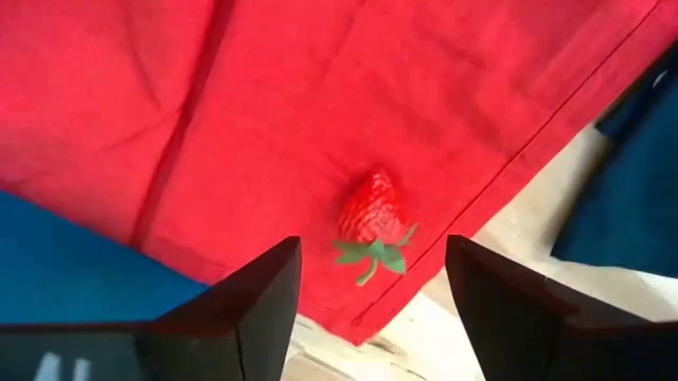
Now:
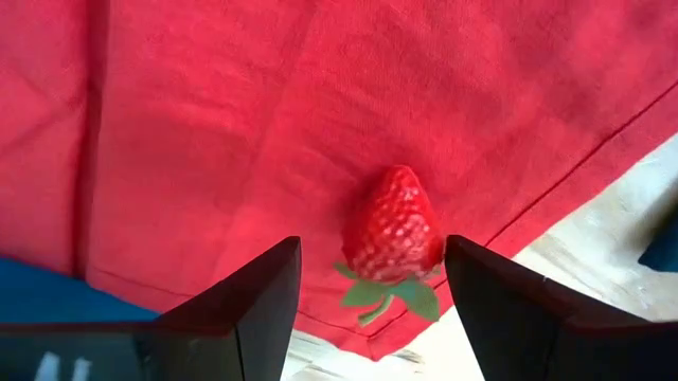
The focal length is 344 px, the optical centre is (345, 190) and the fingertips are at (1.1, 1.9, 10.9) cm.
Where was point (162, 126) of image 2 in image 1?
[228, 133]
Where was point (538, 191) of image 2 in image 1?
[473, 193]
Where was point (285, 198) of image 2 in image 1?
[298, 189]
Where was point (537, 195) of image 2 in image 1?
[472, 196]
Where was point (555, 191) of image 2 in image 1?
[484, 194]
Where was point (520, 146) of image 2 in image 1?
[457, 160]
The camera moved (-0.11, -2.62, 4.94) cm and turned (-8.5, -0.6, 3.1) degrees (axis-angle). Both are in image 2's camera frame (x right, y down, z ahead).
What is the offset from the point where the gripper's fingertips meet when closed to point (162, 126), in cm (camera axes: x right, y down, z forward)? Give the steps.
In image 1: (228, 133)
Lens distortion: small
Corrected for the turn = (228, 133) rotated by (8.5, 0.6, -3.1) degrees = (224, 86)
Parallax in x = 224 - 162 = 62 px
Pixels from centre = 224 - 345 = -121 px
Depth = (focal length * move right - pixels from centre * move ahead) / parallax = (344 * (-0.11) - (-121) * 4.94) / 62 = (-37.84 - (-597.74)) / 62 = 559.9 / 62 = 9.0 cm
Right of the camera = (x - centre x) * depth / focal length = (162 - 345) * 9.0 / 344 = -4.8 cm
Down from the camera = (y - centre y) * depth / focal length = (126 - 190) * 9.0 / 344 = -1.7 cm
Offset = (right, down, depth) - fingertips = (-4.8, -1.7, 9.0) - (1.1, 1.9, 10.9) = (-5.9, -3.6, -1.9) cm
Between the fingers? no
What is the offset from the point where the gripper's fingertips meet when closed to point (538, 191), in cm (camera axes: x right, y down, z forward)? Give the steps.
In image 1: (473, 193)
Lens distortion: small
Corrected for the turn = (473, 193) rotated by (8.5, 0.6, -3.1) degrees = (477, 134)
Parallax in x = 477 - 538 = -61 px
Pixels from centre = 477 - 345 = 132 px
Depth = (focal length * move right - pixels from centre * move ahead) / parallax = (344 * (-0.11) - 132 * 4.94) / (-61) = (-37.84 - 652.08) / (-61) = -689.92 / (-61) = 11.3 cm
Right of the camera = (x - centre x) * depth / focal length = (538 - 345) * 11.3 / 344 = 6.3 cm
Down from the camera = (y - centre y) * depth / focal length = (191 - 190) * 11.3 / 344 = 0.0 cm
Offset = (right, down, depth) - fingertips = (6.3, 0.0, 11.3) - (1.1, 1.9, 10.9) = (5.2, -1.9, 0.4) cm
Between the fingers? no
